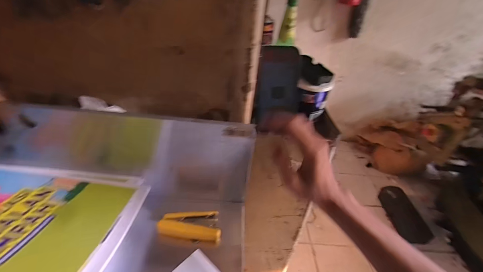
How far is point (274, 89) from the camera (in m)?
0.454
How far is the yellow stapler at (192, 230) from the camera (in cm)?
38.9
